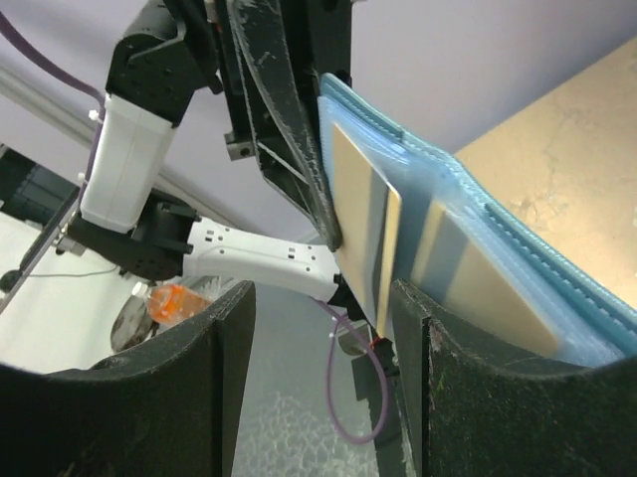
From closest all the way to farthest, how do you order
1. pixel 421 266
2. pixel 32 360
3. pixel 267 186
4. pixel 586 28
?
1. pixel 421 266
2. pixel 586 28
3. pixel 267 186
4. pixel 32 360

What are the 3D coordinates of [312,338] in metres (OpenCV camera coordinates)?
(-0.024, 0.171, 0.706)

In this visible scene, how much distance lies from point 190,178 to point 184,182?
0.053 ft

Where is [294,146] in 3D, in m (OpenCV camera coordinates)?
(-0.015, -0.047, 0.189)

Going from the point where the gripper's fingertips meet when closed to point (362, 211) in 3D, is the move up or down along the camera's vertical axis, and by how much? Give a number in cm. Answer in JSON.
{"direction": "up", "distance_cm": 2.9}

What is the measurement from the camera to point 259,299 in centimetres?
87.5

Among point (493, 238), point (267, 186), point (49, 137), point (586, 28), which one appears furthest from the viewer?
point (49, 137)

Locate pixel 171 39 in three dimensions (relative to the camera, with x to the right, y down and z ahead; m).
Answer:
(-0.105, -0.140, 0.264)

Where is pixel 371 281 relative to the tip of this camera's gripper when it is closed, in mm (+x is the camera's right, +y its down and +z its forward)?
(22, 2, 30)

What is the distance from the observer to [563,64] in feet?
2.04

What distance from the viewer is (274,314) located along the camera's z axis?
813mm

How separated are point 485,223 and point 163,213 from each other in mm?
429

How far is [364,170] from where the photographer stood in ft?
0.48

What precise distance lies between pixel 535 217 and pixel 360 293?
1.466ft

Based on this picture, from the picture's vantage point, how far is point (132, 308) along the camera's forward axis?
5.766 ft

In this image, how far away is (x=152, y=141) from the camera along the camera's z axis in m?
0.33

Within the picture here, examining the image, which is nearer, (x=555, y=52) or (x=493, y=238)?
(x=493, y=238)

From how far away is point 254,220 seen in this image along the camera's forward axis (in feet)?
2.78

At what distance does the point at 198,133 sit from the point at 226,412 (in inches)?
25.76

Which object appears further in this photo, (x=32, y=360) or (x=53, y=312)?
(x=53, y=312)

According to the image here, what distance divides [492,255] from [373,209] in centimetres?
5.5

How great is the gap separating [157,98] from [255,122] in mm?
127

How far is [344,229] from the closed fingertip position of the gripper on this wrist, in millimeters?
45

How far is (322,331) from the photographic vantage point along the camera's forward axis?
69.5 centimetres

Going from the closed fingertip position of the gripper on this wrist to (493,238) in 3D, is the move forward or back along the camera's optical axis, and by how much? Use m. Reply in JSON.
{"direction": "back", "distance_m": 0.042}

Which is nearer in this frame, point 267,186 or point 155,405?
point 155,405

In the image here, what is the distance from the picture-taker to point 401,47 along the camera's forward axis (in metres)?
0.59
